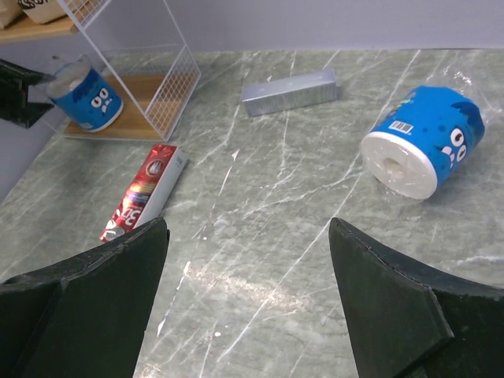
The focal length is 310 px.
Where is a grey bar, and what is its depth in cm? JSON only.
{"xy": [313, 88], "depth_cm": 53.9}
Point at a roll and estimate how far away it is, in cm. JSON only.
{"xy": [424, 139], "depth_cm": 35.6}
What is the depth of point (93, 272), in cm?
8.4
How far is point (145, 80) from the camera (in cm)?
74.2
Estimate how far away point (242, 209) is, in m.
0.498
